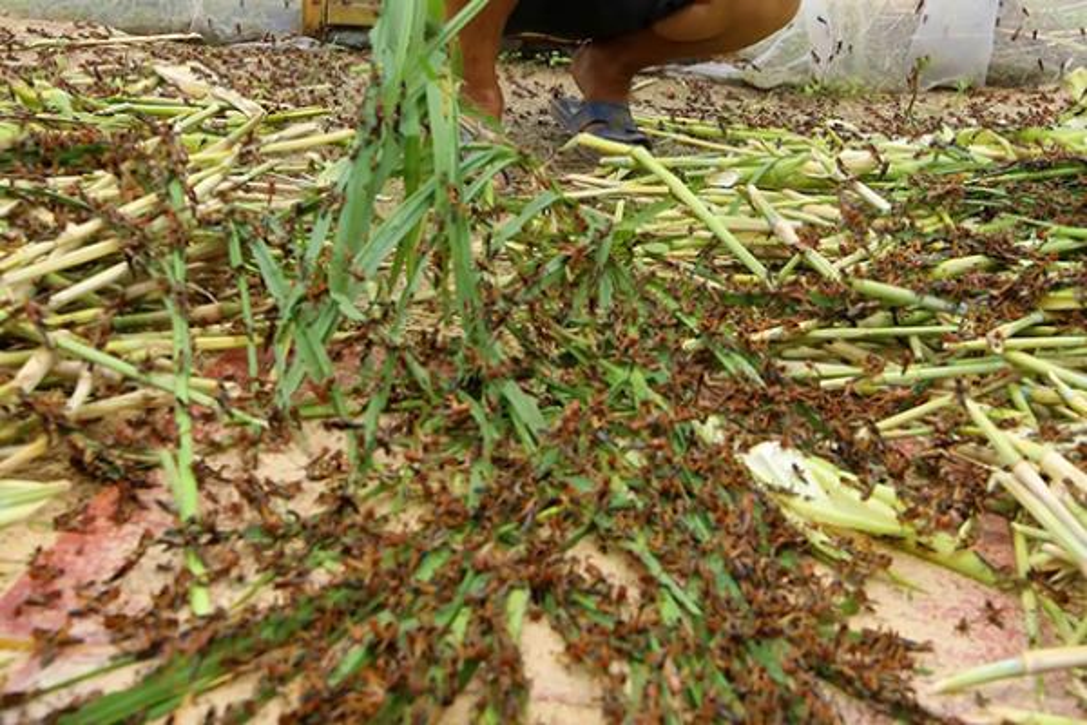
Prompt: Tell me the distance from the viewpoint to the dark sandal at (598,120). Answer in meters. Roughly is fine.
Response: 2.5

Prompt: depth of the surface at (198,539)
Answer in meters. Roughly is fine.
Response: 1.5

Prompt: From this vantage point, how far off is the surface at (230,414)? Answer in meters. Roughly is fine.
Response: 1.6

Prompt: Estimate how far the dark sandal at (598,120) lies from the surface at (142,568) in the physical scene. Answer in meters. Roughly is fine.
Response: 1.2

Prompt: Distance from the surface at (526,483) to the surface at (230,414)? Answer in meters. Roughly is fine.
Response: 0.3

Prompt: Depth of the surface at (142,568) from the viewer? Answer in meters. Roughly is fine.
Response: 1.5

